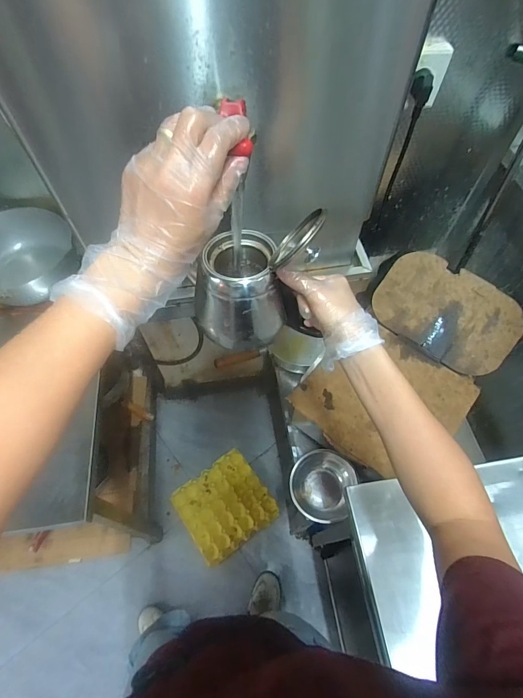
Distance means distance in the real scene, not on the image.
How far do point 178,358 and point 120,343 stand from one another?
1.005 metres

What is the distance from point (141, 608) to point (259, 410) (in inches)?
30.37

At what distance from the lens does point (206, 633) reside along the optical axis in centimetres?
41.4

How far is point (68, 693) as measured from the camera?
3.501ft

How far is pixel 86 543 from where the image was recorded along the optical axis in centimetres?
105.0

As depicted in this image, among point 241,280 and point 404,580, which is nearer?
point 241,280

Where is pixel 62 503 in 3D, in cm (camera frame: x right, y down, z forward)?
(-34.5, 26.9, 63.4)

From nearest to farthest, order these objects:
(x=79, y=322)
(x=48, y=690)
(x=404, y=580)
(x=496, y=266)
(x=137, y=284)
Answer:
(x=79, y=322), (x=137, y=284), (x=404, y=580), (x=496, y=266), (x=48, y=690)

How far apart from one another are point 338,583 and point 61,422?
3.513 ft

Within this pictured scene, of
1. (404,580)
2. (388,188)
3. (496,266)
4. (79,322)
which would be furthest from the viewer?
(496,266)

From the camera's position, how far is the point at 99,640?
1138 millimetres

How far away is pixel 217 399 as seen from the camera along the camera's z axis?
4.865 feet

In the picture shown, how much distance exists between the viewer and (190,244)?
280 mm

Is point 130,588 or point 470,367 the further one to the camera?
point 130,588

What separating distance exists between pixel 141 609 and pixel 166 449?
0.523m

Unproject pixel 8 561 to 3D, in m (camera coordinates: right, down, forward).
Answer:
(-0.701, 0.591, 1.014)

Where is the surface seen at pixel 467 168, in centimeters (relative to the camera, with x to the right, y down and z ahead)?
(47.1, -41.0, 82.5)

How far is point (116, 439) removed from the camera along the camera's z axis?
3.826 ft

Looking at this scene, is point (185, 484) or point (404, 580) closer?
point (404, 580)

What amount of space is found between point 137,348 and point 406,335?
90.9cm

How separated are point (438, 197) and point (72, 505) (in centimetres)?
102.9

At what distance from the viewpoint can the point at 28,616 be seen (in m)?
1.121

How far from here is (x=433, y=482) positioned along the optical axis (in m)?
0.351
